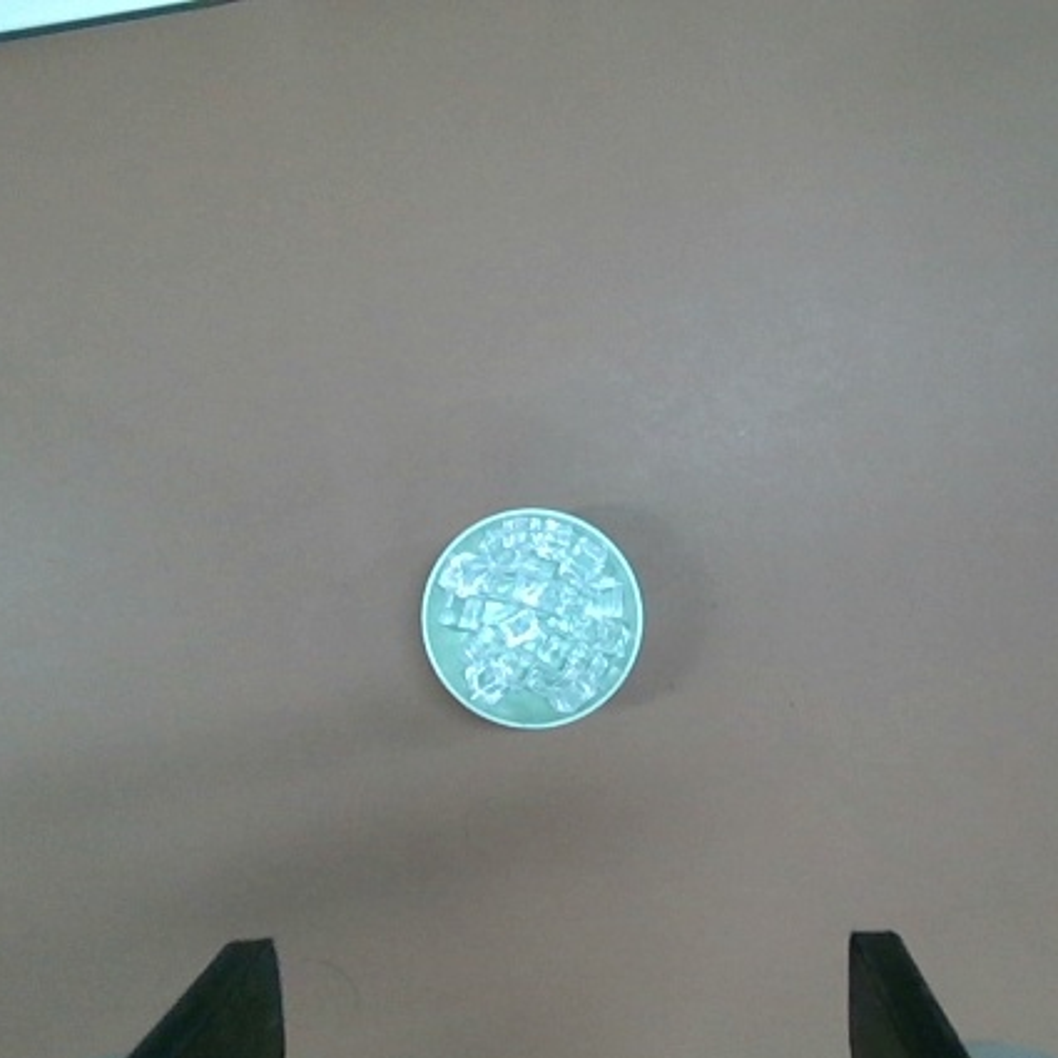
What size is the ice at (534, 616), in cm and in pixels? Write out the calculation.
Physical size ~ 11.5 cm
Opposite edges: (439, 616), (623, 616)
Size in pixels = 623 - 439 = 184 px
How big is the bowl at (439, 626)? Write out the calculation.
Physical size ~ 13.6 cm
Opposite edges: (421, 618), (643, 618)
Size in pixels = 643 - 421 = 222 px
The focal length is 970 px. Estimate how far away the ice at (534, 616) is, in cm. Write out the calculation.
Distance = focal length * physical size / size in pixels = 970 * 11.5 / 184 = 60.6 cm
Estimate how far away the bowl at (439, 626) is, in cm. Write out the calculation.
Distance = focal length * physical size / size in pixels = 970 * 13.6 / 222 = 59.4 cm
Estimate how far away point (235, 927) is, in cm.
65.0
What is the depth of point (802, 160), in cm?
61.9
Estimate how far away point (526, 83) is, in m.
0.612
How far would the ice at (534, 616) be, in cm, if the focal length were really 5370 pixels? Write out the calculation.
Distance = focal length * physical size / size in pixels = 5370 * 11.5 / 184 = 335.6 cm
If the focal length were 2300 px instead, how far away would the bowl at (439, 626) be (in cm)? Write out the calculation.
Distance = focal length * physical size / size in pixels = 2300 * 13.6 / 222 = 140.9 cm
